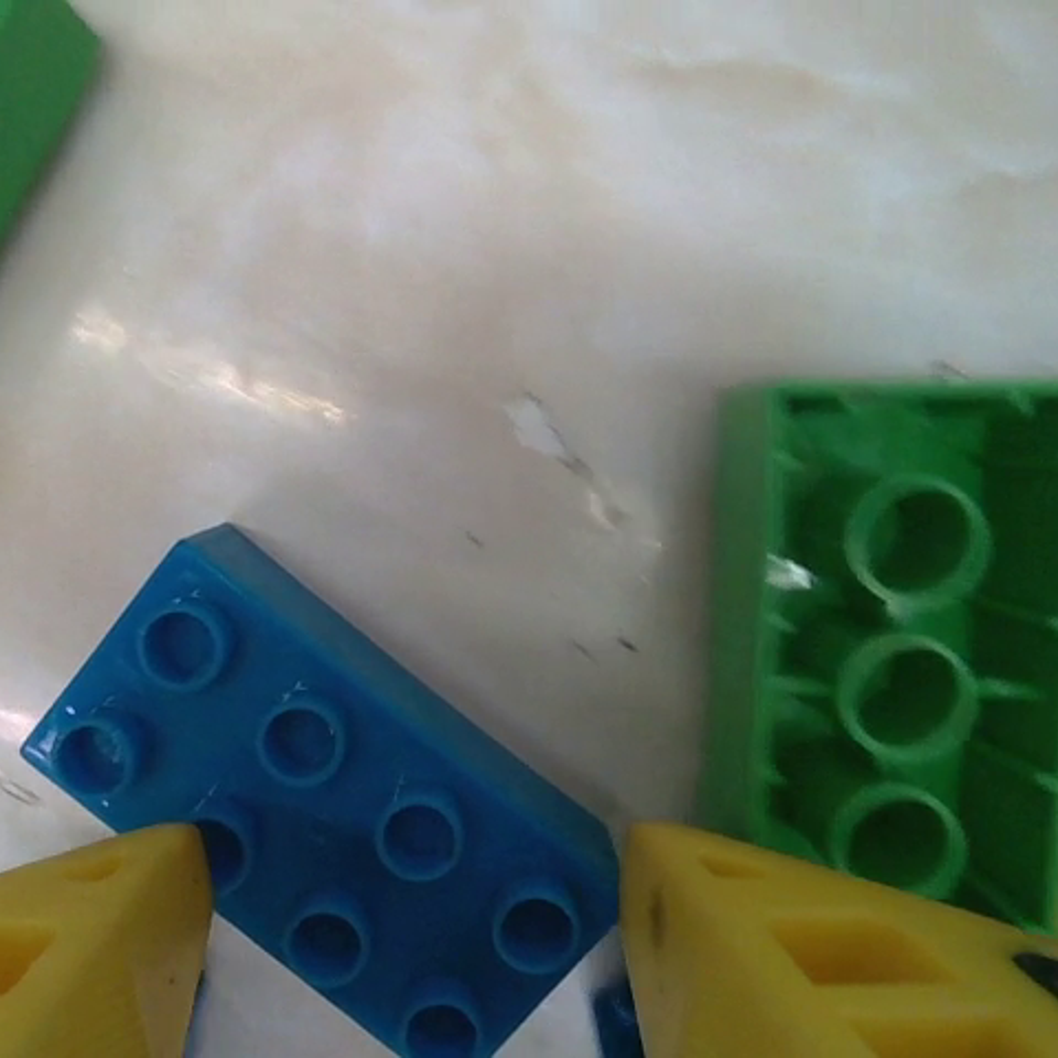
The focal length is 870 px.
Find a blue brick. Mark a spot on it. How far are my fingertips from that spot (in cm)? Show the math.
Where the fingertips would meet: at (411, 865), depth ≈ 9.3 cm
Blue brick: at (393, 854), depth ≈ 9.2 cm
Ahead = object depth - fingertip depth = 9.2 - 9.3 = -0.1 cm
Right of the fingertips ≈ -0.2 cm
Down from the fingertips ≈ -0.2 cm
Straight-line distance = √(ahead² + right² + down²) = √((-0.1)² + (-0.2)² + (-0.2)²) = 0.3 cm
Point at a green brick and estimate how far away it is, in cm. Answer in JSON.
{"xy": [907, 527], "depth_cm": 9.5}
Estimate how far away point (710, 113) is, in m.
0.101
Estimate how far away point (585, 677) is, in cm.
11.0
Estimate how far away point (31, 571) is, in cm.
11.4
